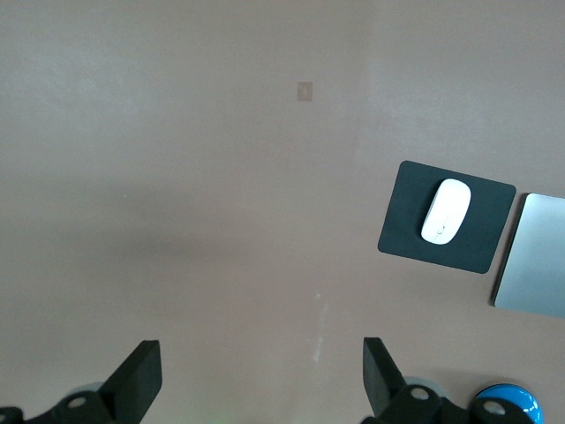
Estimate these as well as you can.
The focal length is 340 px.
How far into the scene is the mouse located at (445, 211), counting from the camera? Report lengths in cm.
55.9 centimeters.

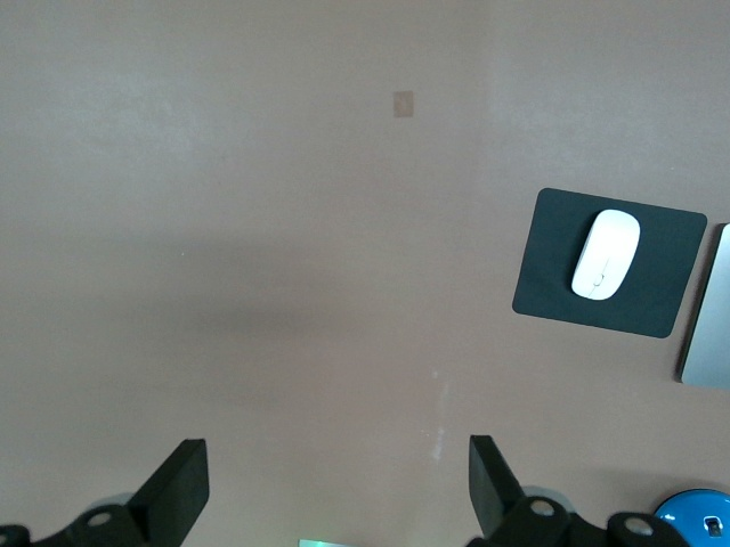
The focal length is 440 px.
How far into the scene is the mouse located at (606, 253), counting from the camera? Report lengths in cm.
52.5 centimeters.

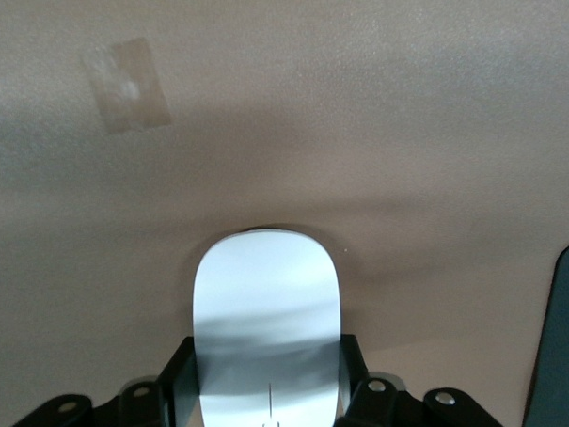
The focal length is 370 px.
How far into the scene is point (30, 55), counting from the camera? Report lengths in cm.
12.5 centimeters.

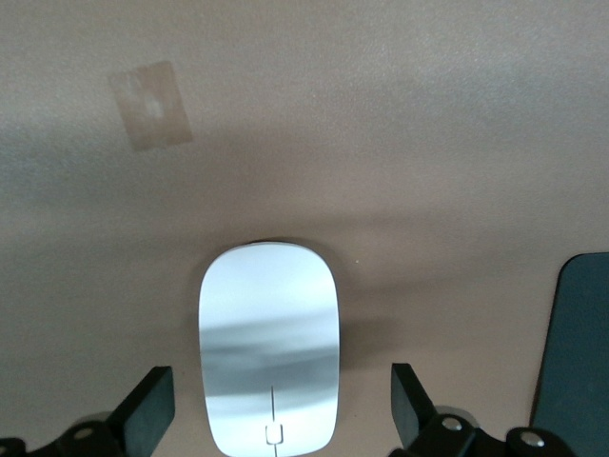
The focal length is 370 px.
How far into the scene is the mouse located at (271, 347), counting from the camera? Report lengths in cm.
15.7 centimeters.

